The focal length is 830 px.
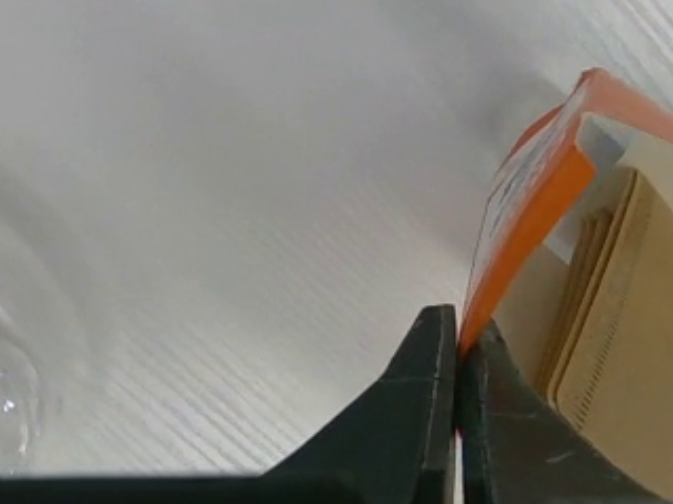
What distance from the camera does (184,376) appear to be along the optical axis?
0.29m

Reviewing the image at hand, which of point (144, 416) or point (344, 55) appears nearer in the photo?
point (344, 55)

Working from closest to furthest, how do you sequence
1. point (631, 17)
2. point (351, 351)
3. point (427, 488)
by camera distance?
point (427, 488), point (631, 17), point (351, 351)

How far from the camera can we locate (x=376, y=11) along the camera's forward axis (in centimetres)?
26.0

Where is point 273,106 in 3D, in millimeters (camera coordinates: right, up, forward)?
(-20, 47, 268)

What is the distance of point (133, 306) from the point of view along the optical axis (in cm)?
28.3

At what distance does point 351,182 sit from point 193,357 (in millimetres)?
79

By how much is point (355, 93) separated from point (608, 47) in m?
0.08

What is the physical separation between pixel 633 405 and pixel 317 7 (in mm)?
156

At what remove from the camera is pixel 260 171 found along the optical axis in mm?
272

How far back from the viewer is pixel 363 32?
0.859ft

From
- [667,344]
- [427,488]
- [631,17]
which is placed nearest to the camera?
[427,488]

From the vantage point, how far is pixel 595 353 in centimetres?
18.1

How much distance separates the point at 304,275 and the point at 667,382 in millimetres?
127

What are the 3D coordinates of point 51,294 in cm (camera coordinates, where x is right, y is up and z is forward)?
(-9.2, -1.4, 28.3)

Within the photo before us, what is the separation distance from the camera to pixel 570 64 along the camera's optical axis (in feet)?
0.86

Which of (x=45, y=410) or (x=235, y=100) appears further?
(x=45, y=410)

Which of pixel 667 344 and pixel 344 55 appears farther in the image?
pixel 344 55

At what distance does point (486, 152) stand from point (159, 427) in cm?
14.4

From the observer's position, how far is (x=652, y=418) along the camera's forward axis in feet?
0.60

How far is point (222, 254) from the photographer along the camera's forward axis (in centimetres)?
27.8

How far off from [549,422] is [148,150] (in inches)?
8.09

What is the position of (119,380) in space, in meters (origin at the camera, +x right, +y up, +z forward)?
(-0.072, -0.043, 0.289)
